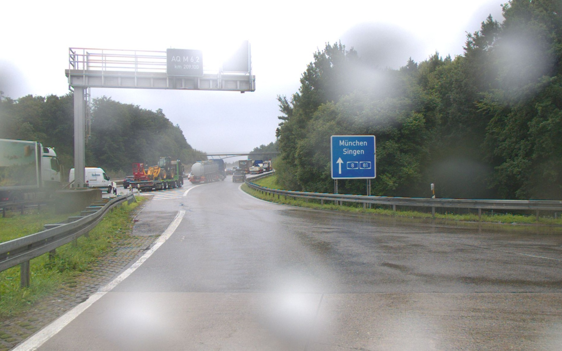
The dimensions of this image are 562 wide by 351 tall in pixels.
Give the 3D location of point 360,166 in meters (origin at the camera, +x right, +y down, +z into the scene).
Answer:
(4.39, -0.48, 28.13)

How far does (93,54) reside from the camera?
25.2m

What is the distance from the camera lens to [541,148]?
30.5 metres

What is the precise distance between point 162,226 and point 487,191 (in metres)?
29.2

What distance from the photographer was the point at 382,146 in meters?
31.8

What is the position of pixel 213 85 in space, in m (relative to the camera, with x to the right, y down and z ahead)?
(-3.36, -4.32, 25.67)

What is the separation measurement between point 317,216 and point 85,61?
45.7 ft

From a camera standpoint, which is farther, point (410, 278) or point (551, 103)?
point (551, 103)

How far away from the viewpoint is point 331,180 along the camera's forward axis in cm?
3344

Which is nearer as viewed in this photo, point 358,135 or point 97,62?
point 97,62

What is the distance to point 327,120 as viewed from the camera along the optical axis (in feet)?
112

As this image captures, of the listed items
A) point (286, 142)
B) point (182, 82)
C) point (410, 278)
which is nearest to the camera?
point (410, 278)

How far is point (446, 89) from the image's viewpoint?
45.7m

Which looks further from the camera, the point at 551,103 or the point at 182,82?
the point at 551,103

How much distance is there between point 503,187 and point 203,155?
50.5 meters

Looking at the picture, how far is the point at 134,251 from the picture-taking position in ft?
34.9

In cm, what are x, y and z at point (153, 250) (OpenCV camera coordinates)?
(-268, 150, 1076)

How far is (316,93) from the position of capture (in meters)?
44.5

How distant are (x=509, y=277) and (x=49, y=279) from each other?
270 inches

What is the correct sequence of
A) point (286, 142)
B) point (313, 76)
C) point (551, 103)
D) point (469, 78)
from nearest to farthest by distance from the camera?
1. point (551, 103)
2. point (469, 78)
3. point (313, 76)
4. point (286, 142)

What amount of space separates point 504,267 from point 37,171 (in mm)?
30750

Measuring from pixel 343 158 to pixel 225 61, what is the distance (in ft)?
26.6

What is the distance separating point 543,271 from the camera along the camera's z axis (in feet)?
27.4
